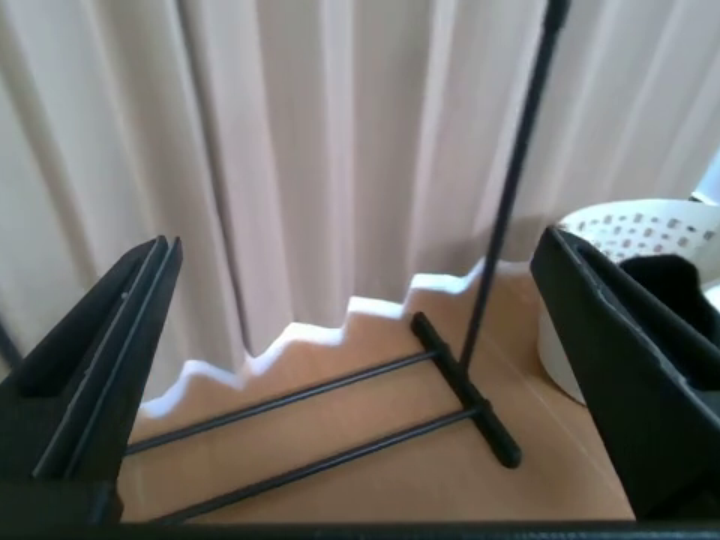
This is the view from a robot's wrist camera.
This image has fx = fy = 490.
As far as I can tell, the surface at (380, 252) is 115.2 cm from the camera.
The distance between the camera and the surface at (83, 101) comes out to 66.5 cm.
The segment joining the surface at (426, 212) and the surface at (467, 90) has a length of 26.9 cm.
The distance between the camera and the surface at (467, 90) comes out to 97.7 cm.
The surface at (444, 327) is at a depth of 125.0 cm.
